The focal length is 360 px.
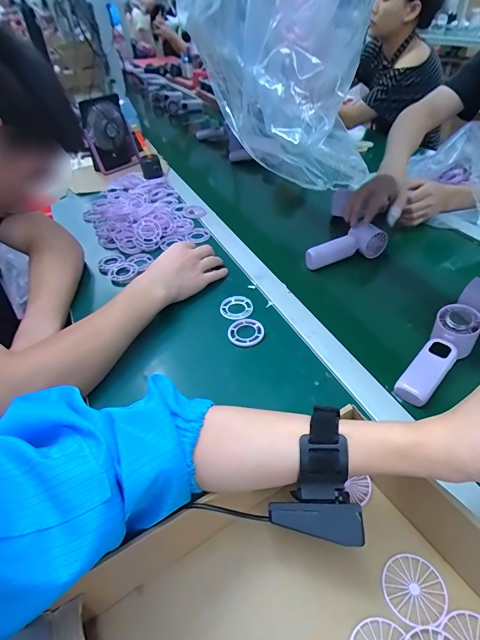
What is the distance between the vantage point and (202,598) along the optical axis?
0.301m

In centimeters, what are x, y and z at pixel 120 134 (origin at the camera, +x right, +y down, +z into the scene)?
(-34.2, -53.7, 109.5)

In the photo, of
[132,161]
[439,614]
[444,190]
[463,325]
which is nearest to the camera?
[439,614]

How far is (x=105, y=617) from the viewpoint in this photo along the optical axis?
0.289 metres

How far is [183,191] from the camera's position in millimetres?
1064

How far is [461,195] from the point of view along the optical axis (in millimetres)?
757

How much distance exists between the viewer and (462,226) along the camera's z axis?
2.372 ft

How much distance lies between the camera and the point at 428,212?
2.525 ft

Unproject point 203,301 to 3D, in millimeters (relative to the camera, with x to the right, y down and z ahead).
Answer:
(-59, -29, 610)

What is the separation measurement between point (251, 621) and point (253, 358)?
0.974ft

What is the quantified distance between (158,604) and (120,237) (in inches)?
25.43

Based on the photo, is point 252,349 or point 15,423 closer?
point 15,423

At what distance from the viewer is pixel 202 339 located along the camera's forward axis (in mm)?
535

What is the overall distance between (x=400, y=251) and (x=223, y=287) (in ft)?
1.543

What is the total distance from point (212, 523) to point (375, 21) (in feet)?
4.898

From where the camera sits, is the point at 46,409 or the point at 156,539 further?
the point at 156,539

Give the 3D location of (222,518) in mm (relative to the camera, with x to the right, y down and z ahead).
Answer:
(-16, 190, 340)

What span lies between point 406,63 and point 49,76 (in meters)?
1.193

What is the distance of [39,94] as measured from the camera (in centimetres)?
54.6

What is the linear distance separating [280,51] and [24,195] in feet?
1.730

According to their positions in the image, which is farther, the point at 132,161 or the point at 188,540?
the point at 132,161

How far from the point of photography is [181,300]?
0.607 meters

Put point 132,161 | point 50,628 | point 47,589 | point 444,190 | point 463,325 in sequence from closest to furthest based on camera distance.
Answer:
point 47,589 < point 50,628 < point 463,325 < point 444,190 < point 132,161
